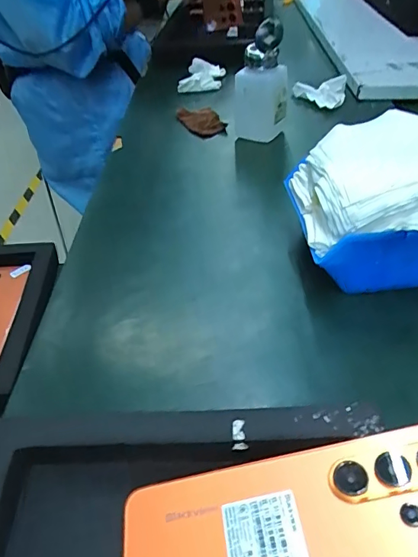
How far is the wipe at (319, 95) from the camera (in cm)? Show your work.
Endpoints: (292, 94), (345, 86)
Actual size ≈ 7.7 cm
Size in pixels = sqrt((345 - 292)^2 + (94 - 86)^2) = 54 px
Focal length ≈ 440 px
Distance from the camera = focal length * actual size / size in pixels = 440 * 7.7 / 54 = 62.7 cm
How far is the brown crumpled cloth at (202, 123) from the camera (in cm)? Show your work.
Endpoints: (180, 123), (225, 122)
Actual size ≈ 6.2 cm
Size in pixels = sqrt((225 - 180)^2 + (123 - 122)^2) = 45 px
Distance from the camera = focal length * actual size / size in pixels = 440 * 6.2 / 45 = 60.6 cm
